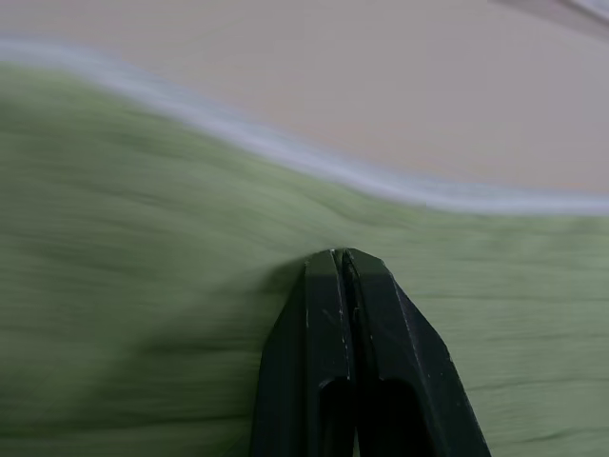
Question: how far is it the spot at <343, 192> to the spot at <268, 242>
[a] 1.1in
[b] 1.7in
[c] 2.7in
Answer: [a]

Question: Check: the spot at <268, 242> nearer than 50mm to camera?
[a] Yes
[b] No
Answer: [b]

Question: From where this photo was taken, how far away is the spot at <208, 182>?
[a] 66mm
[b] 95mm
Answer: [b]

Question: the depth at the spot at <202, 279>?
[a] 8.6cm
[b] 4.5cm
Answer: [a]

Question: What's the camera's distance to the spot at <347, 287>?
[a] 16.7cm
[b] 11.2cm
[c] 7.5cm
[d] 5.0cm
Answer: [c]

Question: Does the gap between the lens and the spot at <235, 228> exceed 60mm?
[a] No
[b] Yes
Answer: [b]

